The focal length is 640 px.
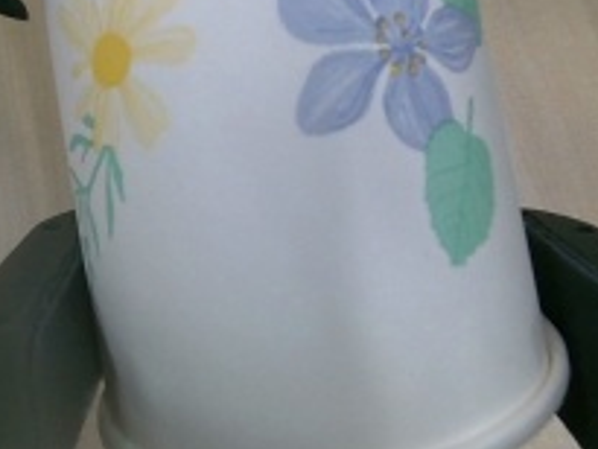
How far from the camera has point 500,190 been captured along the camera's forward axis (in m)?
0.064

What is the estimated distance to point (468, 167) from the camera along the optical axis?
0.196 feet

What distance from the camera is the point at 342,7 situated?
2.12 inches

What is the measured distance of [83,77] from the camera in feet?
0.195

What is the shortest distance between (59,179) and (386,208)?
0.387ft

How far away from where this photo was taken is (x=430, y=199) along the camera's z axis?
58 millimetres

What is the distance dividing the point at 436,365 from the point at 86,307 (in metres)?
0.040

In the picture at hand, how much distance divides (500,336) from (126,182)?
0.127ft

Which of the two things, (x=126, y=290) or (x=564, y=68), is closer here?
(x=126, y=290)

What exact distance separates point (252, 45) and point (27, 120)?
0.406 ft

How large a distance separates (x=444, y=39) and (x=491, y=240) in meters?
0.019

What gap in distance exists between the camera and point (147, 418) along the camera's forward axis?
2.44 inches

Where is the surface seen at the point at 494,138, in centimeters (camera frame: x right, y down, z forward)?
(1.9, -0.9, 6.4)

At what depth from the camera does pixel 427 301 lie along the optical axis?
0.190 ft

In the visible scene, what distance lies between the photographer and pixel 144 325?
0.197 feet

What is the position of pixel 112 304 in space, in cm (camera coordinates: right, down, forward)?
(-1.9, 0.8, 6.3)

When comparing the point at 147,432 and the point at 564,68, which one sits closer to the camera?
the point at 147,432

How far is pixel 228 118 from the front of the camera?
0.054m

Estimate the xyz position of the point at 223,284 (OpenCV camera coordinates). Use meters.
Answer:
(-0.007, 0.005, 0.056)

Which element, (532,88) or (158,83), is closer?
(158,83)
